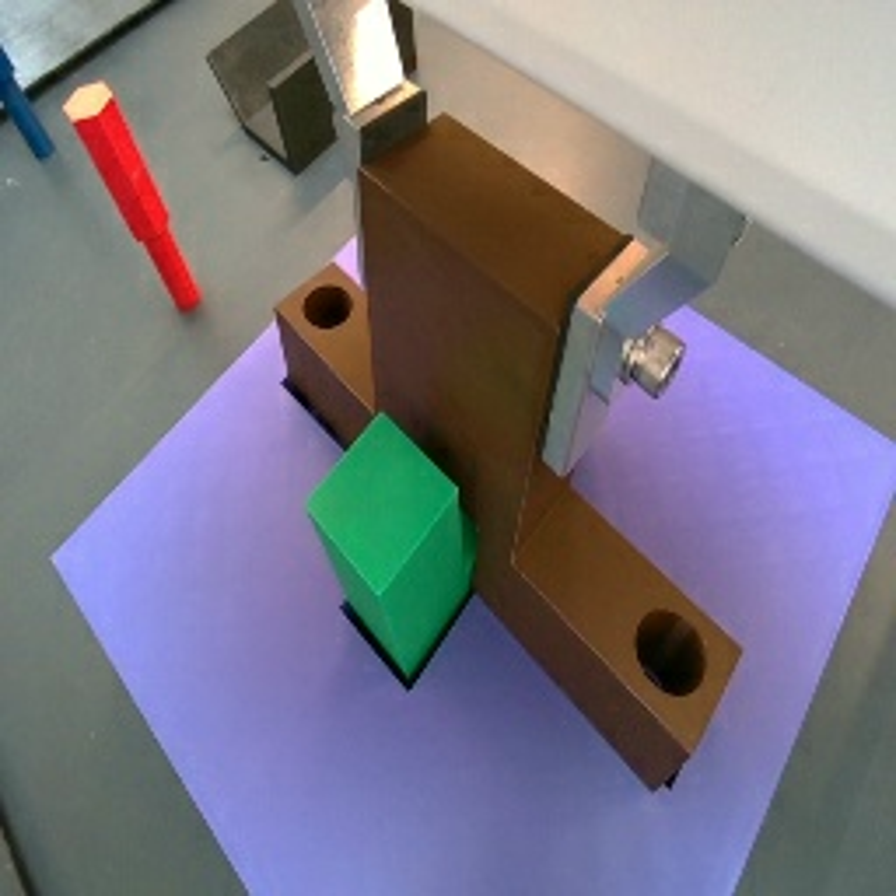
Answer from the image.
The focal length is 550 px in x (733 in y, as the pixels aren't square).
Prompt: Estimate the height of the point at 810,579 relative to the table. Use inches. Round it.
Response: 2

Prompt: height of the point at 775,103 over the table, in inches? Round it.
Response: 8

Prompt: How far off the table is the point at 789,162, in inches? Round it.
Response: 8

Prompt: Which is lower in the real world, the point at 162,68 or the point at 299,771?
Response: point at 162,68

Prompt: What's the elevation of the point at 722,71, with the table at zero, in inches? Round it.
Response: 8

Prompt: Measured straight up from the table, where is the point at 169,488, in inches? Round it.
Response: 2

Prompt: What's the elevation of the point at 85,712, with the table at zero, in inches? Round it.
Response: 0

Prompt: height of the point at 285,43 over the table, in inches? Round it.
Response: 1

